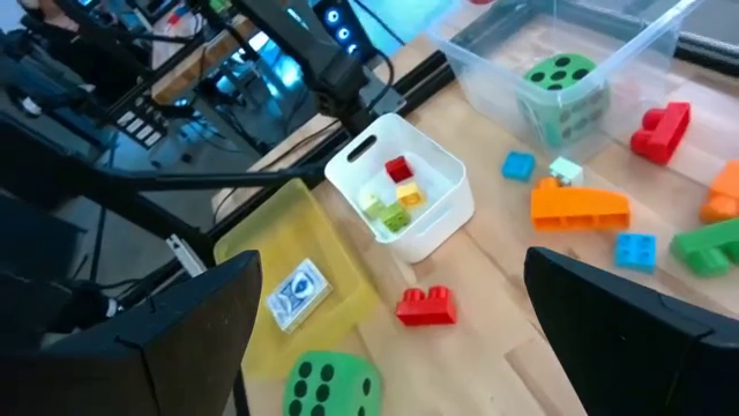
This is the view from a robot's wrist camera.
- length (the red block near column 655, row 140): 0.067 m.
- the red block near column 655, row 140–the green die near column 331, row 387 distance: 0.431 m.
